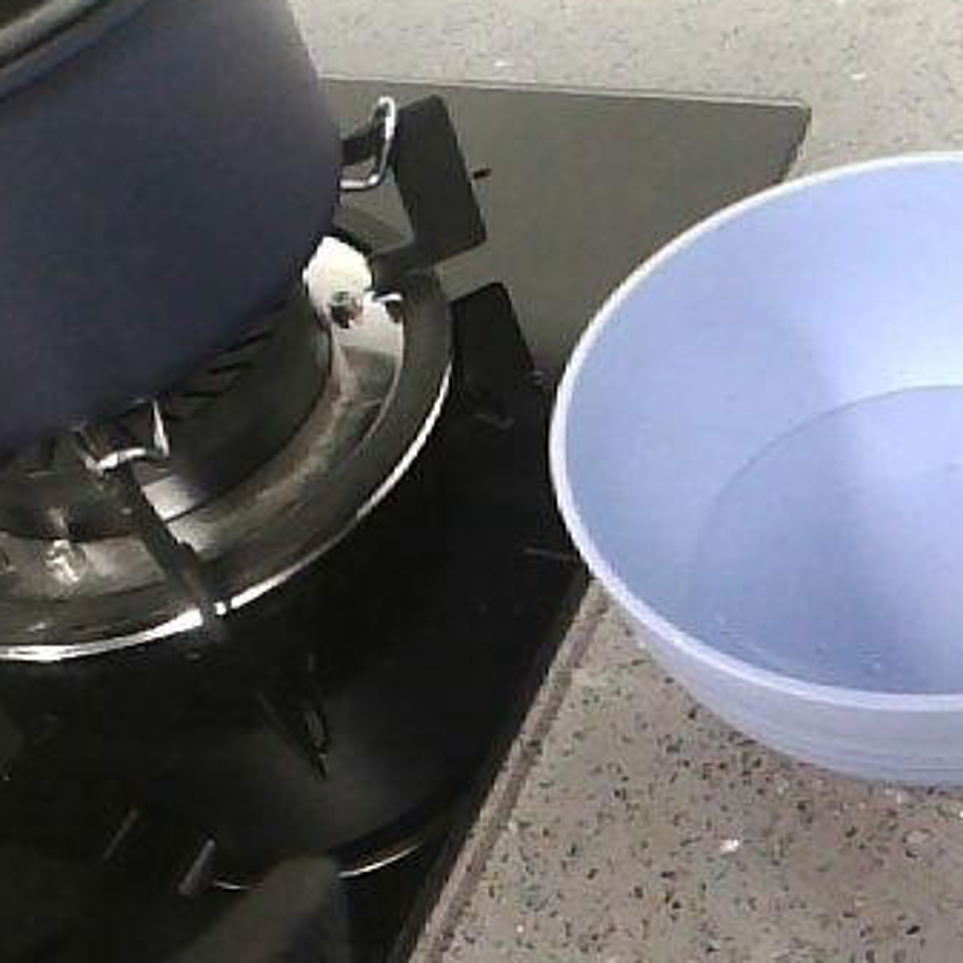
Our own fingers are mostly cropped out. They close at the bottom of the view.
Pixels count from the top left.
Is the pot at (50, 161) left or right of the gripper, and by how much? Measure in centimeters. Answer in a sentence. The left/right gap between the gripper fingers and the pot at (50, 161) measures 11.9 centimeters to the left.
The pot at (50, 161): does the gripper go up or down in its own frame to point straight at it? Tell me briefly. You'd move up.
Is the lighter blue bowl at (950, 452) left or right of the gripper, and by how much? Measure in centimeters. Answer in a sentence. The left/right gap between the gripper fingers and the lighter blue bowl at (950, 452) measures 6.7 centimeters to the right.
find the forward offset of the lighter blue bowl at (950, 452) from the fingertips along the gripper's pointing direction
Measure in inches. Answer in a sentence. Along where the gripper points, the separation between its tips and the lighter blue bowl at (950, 452) is 8.9 inches.
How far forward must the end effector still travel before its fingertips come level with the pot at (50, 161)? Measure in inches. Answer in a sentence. The forward distance from the fingertips along the approach axis to the pot at (50, 161) is 7.1 inches.
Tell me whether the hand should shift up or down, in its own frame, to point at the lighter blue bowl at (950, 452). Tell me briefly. It's down in the gripper's frame.
